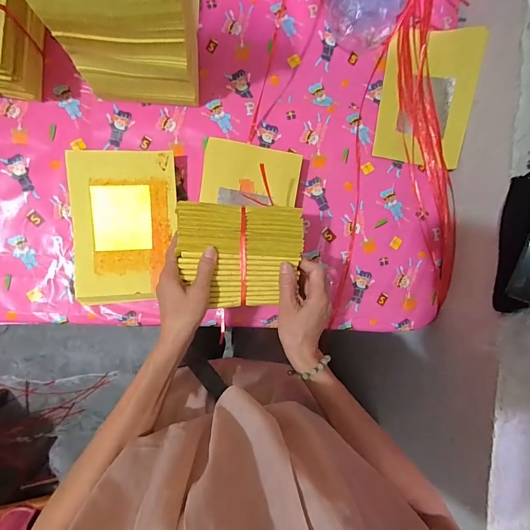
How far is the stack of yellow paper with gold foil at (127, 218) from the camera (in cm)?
55.5
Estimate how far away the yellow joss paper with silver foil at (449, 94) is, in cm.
60.2
